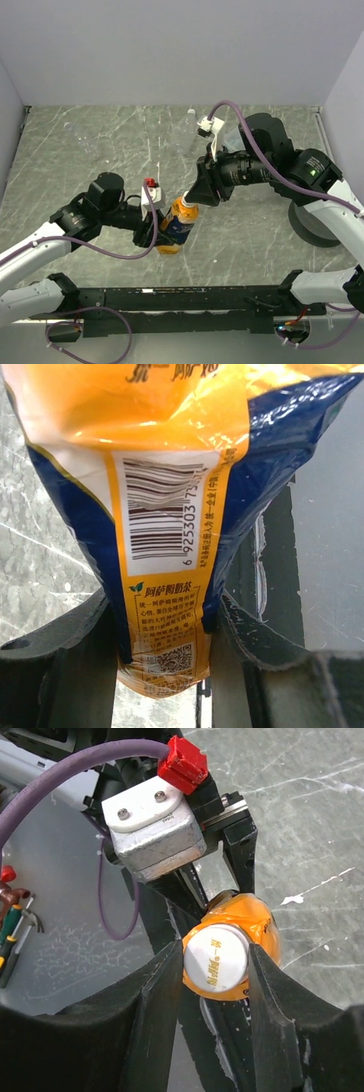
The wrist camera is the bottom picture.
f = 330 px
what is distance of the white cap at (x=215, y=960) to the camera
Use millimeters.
Depth: 147 mm.
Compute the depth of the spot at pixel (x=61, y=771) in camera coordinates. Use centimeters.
14.3 cm.
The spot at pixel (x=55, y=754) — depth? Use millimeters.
The spot at pixel (x=55, y=754) sits about 262 mm away.
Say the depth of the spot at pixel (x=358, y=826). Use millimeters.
It's 435 mm away.
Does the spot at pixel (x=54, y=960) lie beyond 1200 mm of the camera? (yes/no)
No.
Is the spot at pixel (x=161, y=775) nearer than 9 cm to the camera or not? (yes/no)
No.
